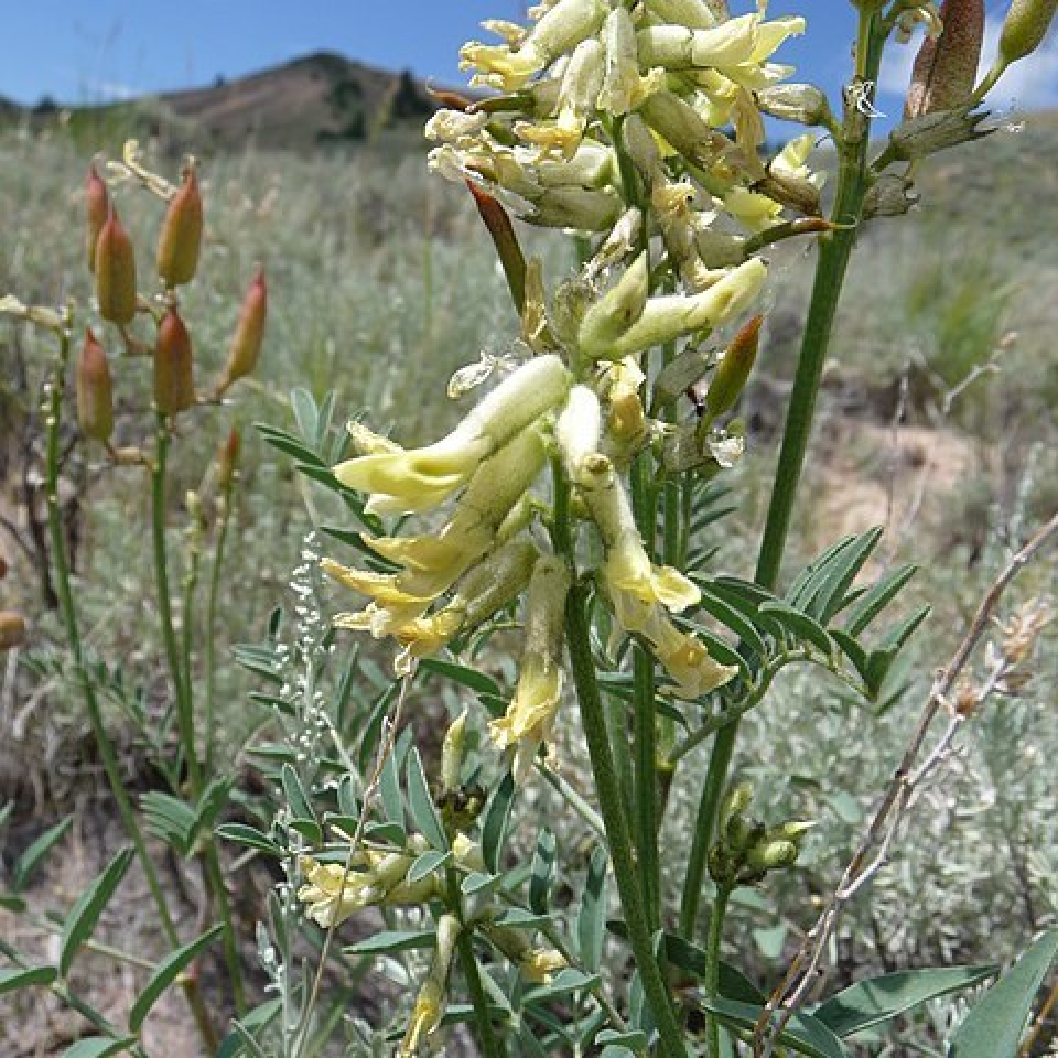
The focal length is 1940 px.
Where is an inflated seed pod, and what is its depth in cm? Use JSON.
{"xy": [247, 333], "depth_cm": 36.2}
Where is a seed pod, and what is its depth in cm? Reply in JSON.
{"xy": [181, 232], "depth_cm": 34.4}
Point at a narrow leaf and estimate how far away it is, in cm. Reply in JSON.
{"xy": [893, 995], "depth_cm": 24.3}
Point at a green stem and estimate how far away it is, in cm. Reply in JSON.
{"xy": [801, 389], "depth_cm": 25.2}
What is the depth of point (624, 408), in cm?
21.0
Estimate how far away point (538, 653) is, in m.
0.216
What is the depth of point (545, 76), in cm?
24.8
